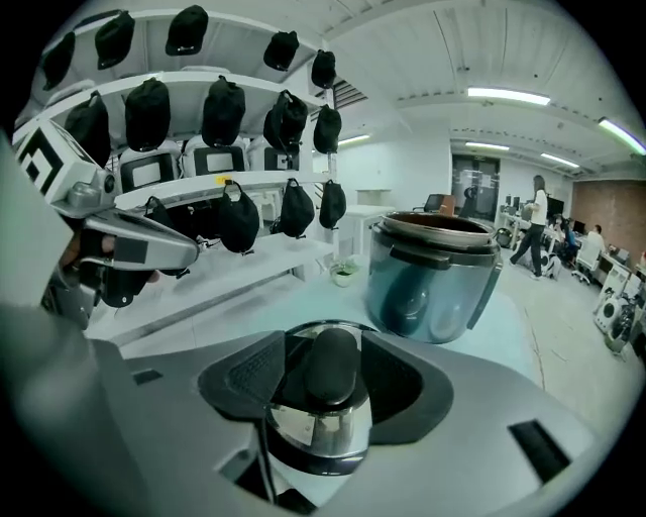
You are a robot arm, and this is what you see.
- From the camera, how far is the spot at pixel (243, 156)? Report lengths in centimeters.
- 61.7 centimeters.
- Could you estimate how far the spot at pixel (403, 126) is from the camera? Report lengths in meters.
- 3.022 meters.
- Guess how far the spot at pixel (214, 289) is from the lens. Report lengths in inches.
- 20.8 inches.
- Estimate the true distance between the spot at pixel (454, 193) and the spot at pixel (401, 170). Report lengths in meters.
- 1.767 meters.
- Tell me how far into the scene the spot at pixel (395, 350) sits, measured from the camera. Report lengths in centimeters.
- 7.3 centimeters.
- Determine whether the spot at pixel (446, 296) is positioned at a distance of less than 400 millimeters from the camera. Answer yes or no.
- Yes.
